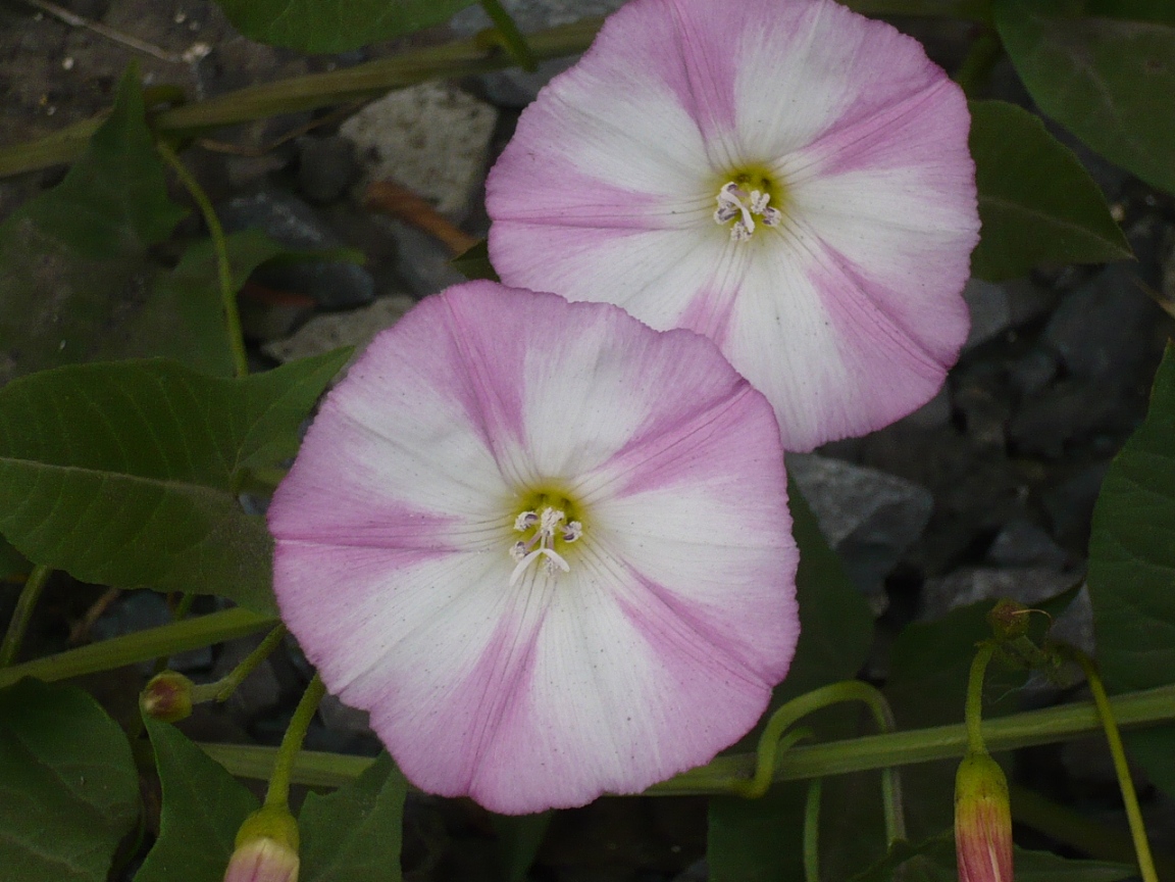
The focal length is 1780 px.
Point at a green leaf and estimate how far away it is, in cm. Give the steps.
Pixel: (939, 702)
Endpoints: (920, 838), (953, 610)
Size in the image = sqrt((953 - 920)**2 + (838 - 610)**2) = 230 px
Physical size ~ 1.2 cm
Depth = focal length * physical size / size in the image = 1780 * 1.2 / 230 = 9.3 cm
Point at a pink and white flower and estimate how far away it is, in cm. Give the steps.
Pixel: (542, 546)
Endpoints: (345, 381), (749, 725)
Size in the image = sqrt((749 - 345)**2 + (725 - 381)**2) = 531 px
Physical size ~ 2.3 cm
Depth = focal length * physical size / size in the image = 1780 * 2.3 / 531 = 7.7 cm
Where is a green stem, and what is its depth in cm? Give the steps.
Pixel: (221, 257)
Endpoints: (164, 142), (247, 376)
Size in the image = sqrt((247 - 164)**2 + (376 - 142)**2) = 248 px
Physical size ~ 1.4 cm
Depth = focal length * physical size / size in the image = 1780 * 1.4 / 248 = 10.0 cm
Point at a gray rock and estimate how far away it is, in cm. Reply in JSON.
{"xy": [426, 142], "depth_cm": 11.2}
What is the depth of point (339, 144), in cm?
11.2
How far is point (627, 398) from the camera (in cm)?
7.7
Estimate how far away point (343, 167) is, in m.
0.112
